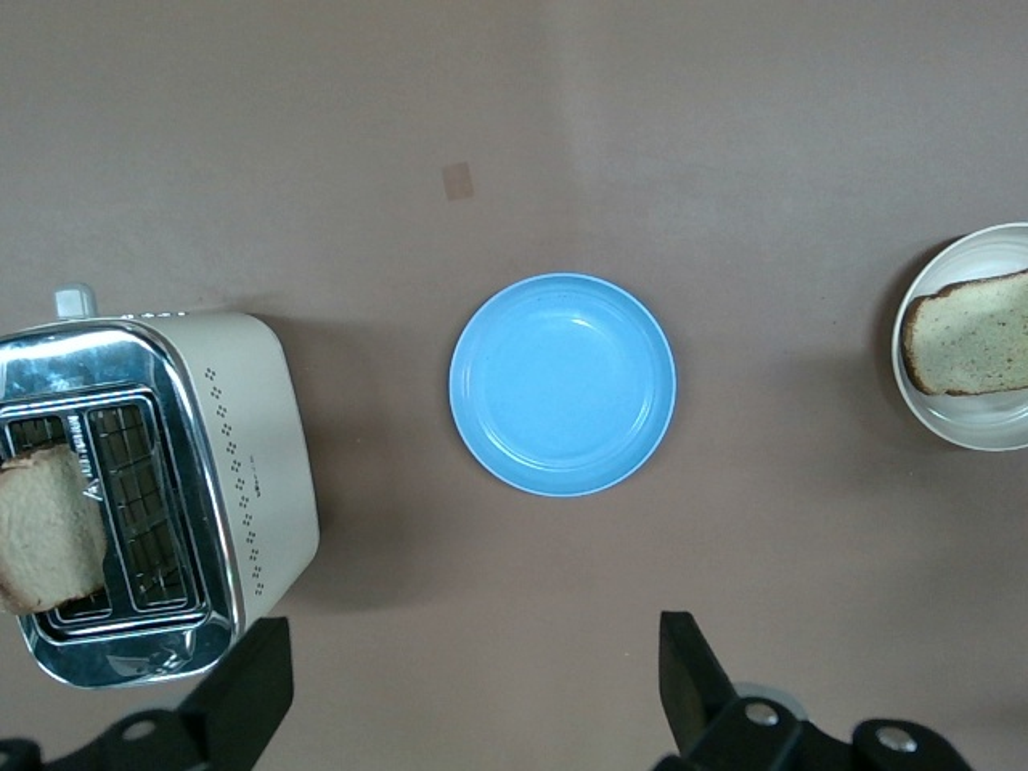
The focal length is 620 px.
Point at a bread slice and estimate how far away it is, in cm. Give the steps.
Pixel: (52, 526)
Edges: (53, 448), (53, 607)
Apparent span = 607 − 448 = 159 px
Actual span ≈ 10.1 cm
Distance = focal length × actual span ÷ apparent span = 620 × 10.1 ÷ 159 = 39.4 cm
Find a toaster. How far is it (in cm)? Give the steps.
Pixel: (172, 405)
Edges: (140, 313), (178, 676)
Apparent span = √((178 − 140)² + (676 − 313)²) = 365 px
Actual span ≈ 24.9 cm
Distance = focal length × actual span ÷ apparent span = 620 × 24.9 ÷ 365 = 42.3 cm
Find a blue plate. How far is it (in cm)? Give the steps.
Pixel: (562, 370)
Edges: (450, 384), (675, 384)
Apparent span = 675 − 450 = 225 px
Actual span ≈ 19.8 cm
Distance = focal length × actual span ÷ apparent span = 620 × 19.8 ÷ 225 = 54.6 cm
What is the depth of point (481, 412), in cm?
56.1
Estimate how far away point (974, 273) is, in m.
0.54
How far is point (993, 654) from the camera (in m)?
0.60
